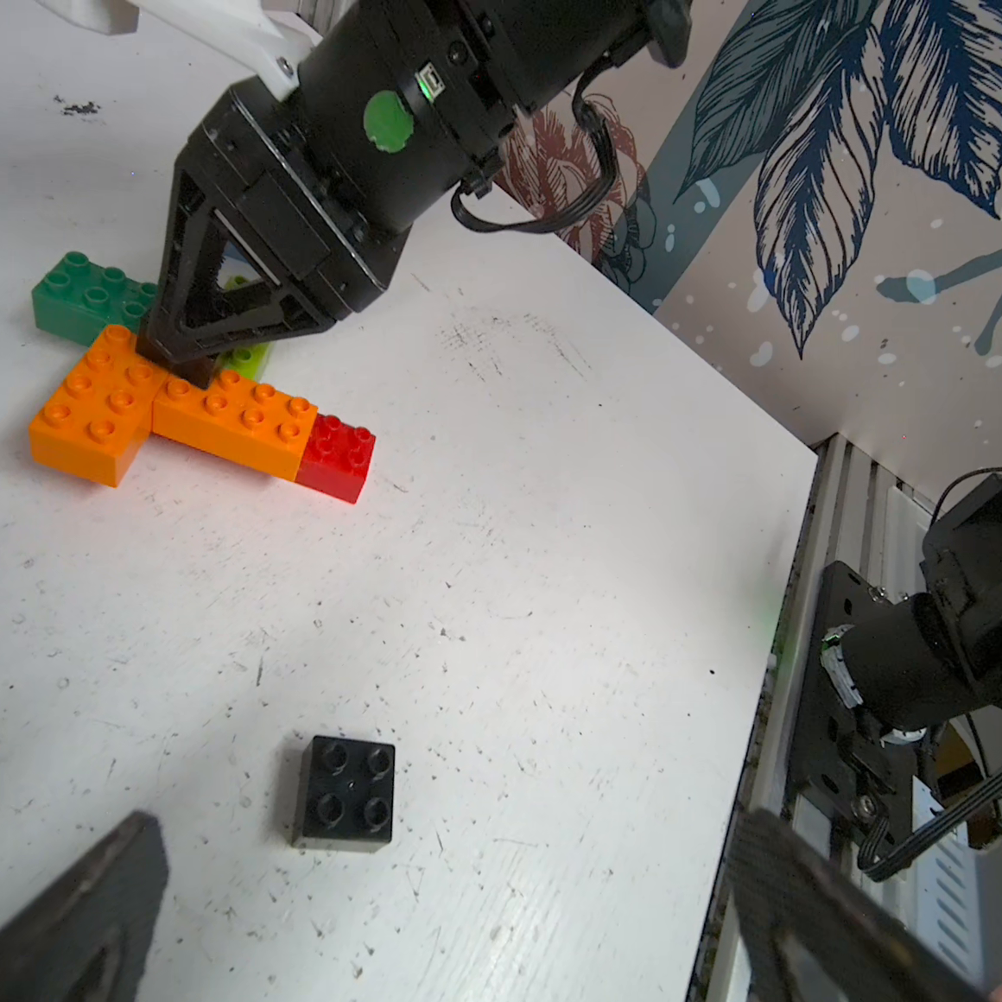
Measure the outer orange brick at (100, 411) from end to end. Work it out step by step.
Actual span ≈ 5.3 cm
Endpoints: (64, 471), (135, 354)
Span in the image = √((135 − 64)² + (471 − 354)²) = 137 px
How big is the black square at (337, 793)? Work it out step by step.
Actual span ≈ 3.2 cm
Endpoints: (301, 790), (392, 798)
Span in the image = √((392 − 301)² + (798 − 790)²) = 91 px
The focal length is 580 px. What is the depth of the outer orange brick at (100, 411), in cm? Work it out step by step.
Distance = focal length × actual span ÷ span in the image = 580 × 5.3 ÷ 137 = 22.4 cm
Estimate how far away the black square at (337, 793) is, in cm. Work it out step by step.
Distance = focal length × actual span ÷ span in the image = 580 × 3.2 ÷ 91 = 20.4 cm
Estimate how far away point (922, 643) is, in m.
0.319
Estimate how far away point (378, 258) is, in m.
0.194
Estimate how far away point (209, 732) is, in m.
0.216
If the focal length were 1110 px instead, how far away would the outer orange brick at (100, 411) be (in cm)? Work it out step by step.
Distance = focal length × actual span ÷ span in the image = 1110 × 5.3 ÷ 137 = 42.9 cm
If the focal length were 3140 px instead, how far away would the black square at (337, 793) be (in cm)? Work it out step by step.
Distance = focal length × actual span ÷ span in the image = 3140 × 3.2 ÷ 91 = 110.4 cm
